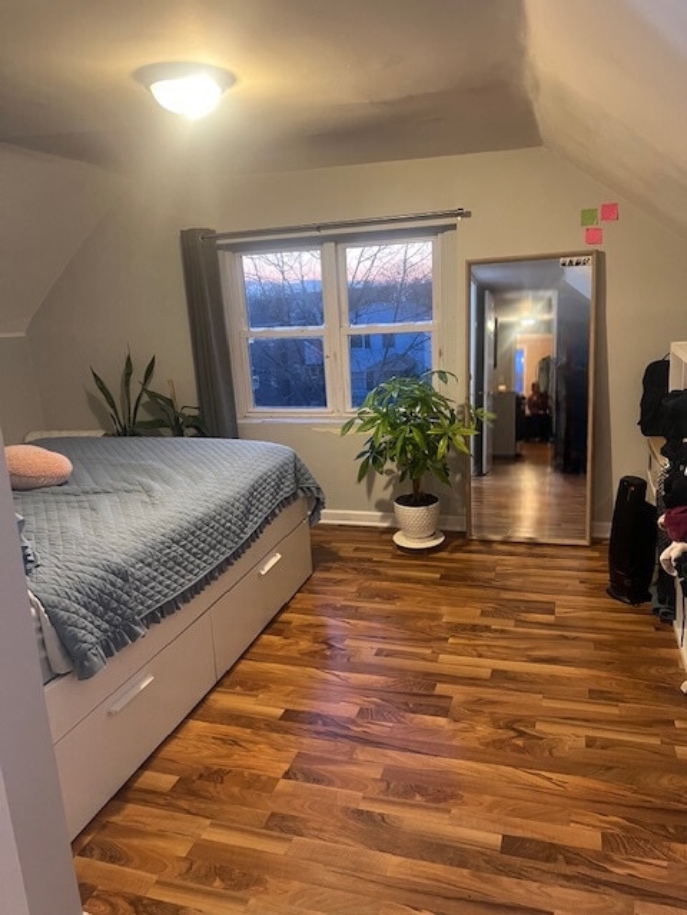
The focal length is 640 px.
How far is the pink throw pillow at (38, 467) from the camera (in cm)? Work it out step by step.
Endpoints: (7, 467), (72, 467)
Actual size ≈ 27.2 cm
Size in the image = 72 − 7 = 65 px
Depth = focal length × actual size ÷ size in the image = 640 × 27.2 ÷ 65 = 267.8 cm
